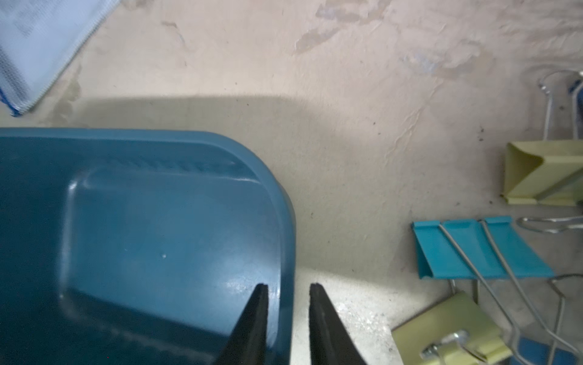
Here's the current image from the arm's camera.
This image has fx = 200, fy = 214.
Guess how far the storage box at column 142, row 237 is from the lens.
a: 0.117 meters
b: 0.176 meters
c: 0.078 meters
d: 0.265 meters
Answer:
b
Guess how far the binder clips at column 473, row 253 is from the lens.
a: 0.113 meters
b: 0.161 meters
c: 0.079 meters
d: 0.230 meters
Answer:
a
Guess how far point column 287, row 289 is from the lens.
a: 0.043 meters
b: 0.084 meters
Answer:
b
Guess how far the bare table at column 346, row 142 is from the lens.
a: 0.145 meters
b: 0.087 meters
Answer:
a
